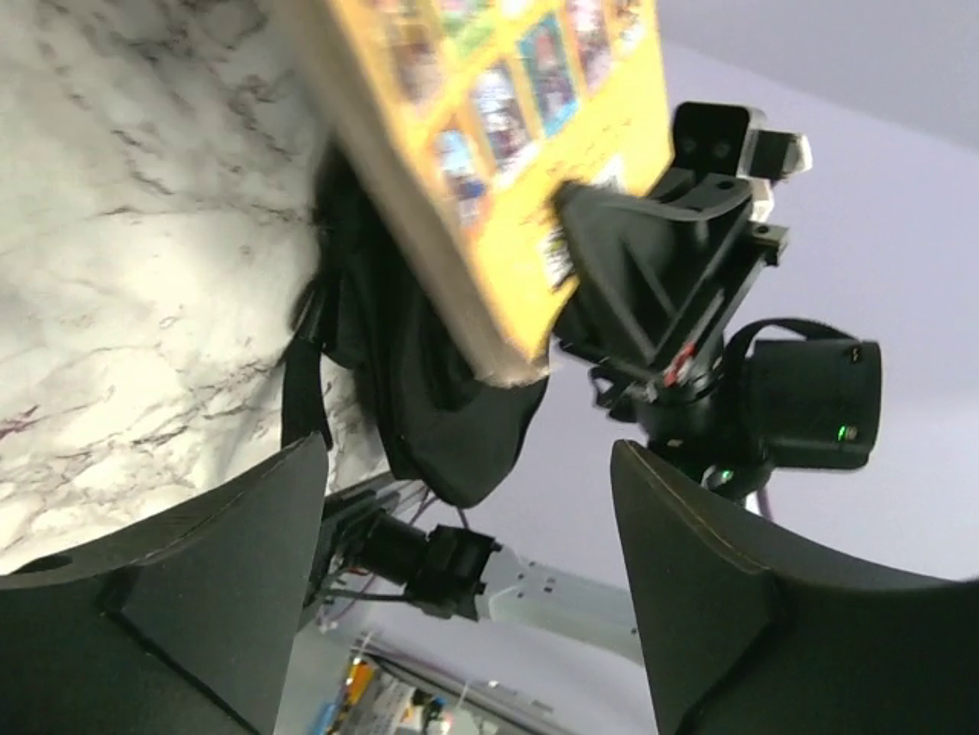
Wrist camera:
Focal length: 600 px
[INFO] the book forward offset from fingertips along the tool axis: 6.5 centimeters.
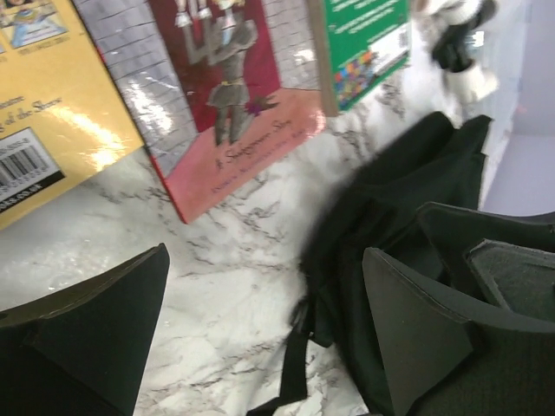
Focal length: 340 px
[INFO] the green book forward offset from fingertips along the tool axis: 17.6 centimeters.
